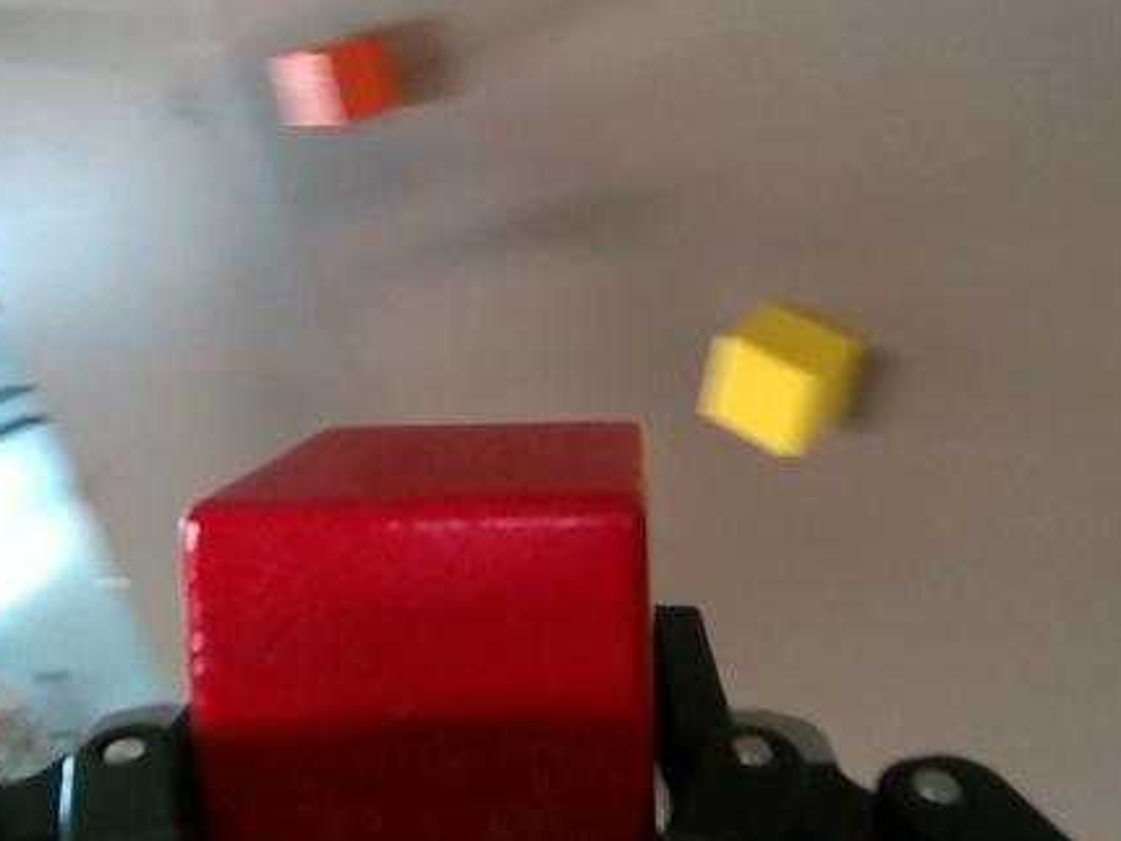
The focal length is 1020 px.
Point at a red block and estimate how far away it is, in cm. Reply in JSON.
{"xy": [424, 664], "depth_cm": 10.9}
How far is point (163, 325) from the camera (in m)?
1.011
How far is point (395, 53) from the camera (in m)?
0.645
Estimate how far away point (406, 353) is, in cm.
75.1
